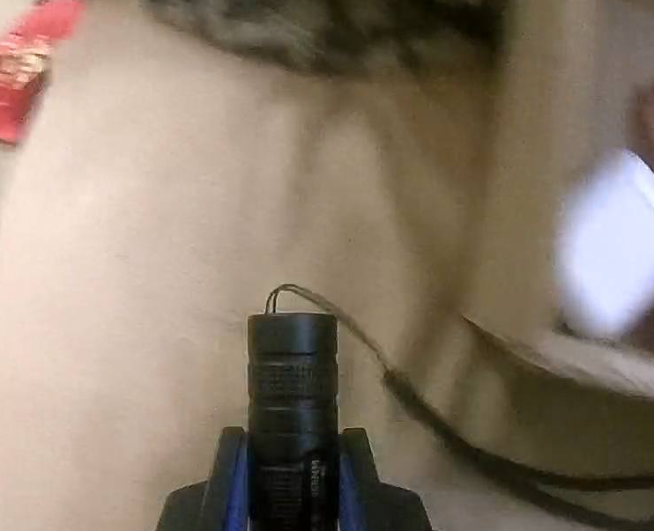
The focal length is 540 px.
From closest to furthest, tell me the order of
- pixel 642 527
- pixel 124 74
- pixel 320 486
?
pixel 320 486, pixel 642 527, pixel 124 74

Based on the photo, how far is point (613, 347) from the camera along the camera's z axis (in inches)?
5.28

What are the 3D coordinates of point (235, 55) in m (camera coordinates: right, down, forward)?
(-0.034, -0.083, 0.199)

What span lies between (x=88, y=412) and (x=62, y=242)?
6.5 centimetres

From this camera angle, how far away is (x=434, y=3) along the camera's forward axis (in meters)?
0.159

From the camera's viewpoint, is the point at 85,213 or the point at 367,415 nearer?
the point at 367,415

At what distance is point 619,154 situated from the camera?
0.156 m

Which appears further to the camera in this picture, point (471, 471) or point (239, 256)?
point (239, 256)

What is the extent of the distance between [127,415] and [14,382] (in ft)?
0.161

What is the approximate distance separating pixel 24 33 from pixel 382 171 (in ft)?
2.839

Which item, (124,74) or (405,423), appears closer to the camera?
(405,423)

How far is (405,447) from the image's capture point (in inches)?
5.69

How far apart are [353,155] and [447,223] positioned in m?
0.038

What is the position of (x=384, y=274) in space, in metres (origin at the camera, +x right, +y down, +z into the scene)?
(0.017, 0.003, 0.162)

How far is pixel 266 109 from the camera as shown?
0.618 ft

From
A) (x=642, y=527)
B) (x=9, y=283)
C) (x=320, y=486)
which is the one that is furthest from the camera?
(x=9, y=283)

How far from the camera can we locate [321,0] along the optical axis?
0.581 feet

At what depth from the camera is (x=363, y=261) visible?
16.4 centimetres

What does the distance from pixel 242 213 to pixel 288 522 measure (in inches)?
4.06

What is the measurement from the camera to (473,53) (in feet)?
0.561

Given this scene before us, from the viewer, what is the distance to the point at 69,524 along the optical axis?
14.4 centimetres

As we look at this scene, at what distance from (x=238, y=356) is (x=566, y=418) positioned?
99 mm

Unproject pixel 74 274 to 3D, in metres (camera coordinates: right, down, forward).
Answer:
(-0.089, 0.002, 0.177)
